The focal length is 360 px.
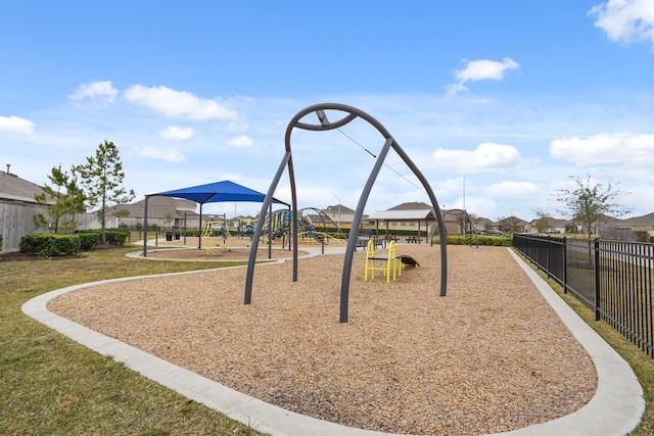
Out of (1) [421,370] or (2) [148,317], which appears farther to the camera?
(2) [148,317]

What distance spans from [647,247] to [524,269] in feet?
26.3

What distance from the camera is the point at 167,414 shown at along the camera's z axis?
2.79m

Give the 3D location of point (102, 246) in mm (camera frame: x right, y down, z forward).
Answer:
(-12569, 1603, 20094)

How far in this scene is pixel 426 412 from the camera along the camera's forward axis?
9.46 feet

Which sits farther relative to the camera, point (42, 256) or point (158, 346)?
point (42, 256)

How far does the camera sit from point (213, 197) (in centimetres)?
1819

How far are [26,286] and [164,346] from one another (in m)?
6.04

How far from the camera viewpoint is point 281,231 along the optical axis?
23.1 m

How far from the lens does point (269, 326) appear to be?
5207 mm

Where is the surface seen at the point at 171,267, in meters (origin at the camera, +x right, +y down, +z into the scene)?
(-5.20, 1.64, 11.96)

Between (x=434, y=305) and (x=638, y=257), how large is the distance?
10.1ft

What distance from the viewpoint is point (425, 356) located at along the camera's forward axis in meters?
4.05

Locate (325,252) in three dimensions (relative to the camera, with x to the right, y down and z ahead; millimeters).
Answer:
(-80, 1815, 18734)

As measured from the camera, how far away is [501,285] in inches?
344

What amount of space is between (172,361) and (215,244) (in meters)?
21.6

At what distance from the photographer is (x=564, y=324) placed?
541 cm

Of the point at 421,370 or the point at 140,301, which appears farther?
the point at 140,301

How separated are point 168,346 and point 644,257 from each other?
5.68m

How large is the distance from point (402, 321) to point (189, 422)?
3609 mm

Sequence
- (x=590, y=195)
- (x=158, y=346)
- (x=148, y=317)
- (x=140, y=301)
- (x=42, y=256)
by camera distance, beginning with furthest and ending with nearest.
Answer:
(x=590, y=195) > (x=42, y=256) > (x=140, y=301) > (x=148, y=317) > (x=158, y=346)

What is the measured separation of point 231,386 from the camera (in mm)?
3311

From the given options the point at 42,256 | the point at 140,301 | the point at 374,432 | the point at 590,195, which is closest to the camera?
the point at 374,432
